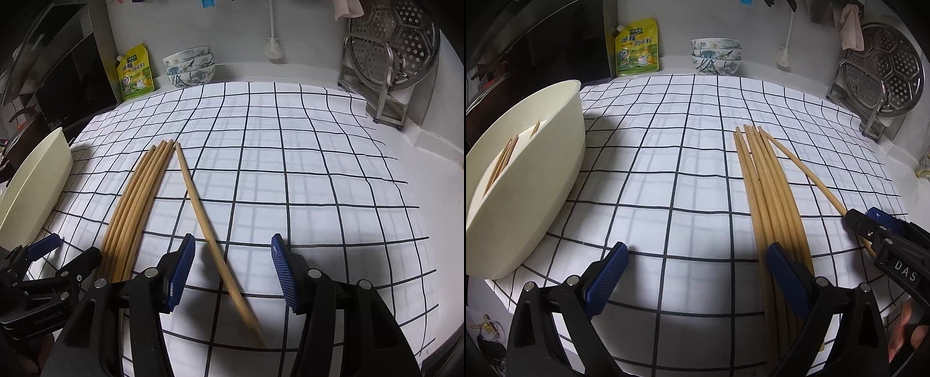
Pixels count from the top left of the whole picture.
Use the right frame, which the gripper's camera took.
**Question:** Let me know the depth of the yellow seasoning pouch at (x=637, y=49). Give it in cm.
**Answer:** approximately 34.4 cm

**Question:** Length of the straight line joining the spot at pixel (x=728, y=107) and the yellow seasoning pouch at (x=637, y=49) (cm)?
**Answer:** approximately 34.9 cm

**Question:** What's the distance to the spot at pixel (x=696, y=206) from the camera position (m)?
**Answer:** approximately 0.143 m

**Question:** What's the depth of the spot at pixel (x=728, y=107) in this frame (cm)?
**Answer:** approximately 25.2 cm

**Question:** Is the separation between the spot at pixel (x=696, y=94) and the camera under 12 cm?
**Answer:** no

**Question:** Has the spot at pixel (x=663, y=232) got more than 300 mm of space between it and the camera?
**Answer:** no

